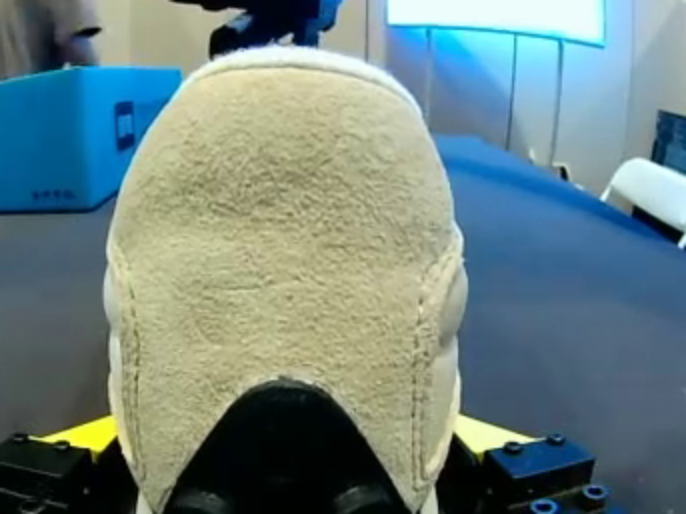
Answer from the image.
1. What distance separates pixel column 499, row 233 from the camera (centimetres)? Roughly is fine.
36 centimetres.
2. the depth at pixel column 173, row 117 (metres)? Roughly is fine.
0.07 metres.
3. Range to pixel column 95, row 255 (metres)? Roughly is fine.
0.27 metres.
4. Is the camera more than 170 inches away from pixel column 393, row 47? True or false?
False.
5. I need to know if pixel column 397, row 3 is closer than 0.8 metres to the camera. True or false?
False.
